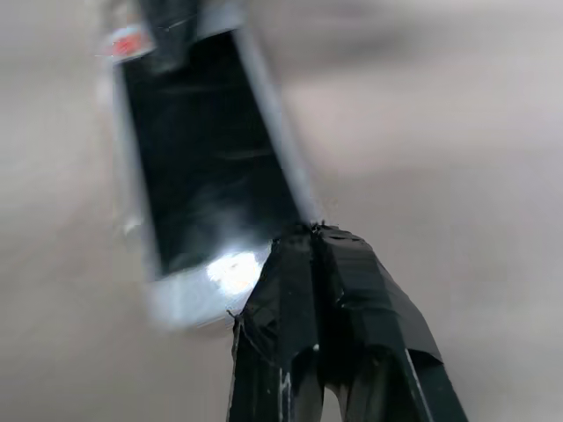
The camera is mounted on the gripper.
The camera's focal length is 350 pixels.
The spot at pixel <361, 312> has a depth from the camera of 6.0cm.
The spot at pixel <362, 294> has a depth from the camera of 6.3cm.
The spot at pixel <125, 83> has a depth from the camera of 13.2cm.
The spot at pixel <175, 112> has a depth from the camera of 13.0cm.
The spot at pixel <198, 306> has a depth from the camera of 11.0cm.
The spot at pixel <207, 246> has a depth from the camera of 11.5cm.
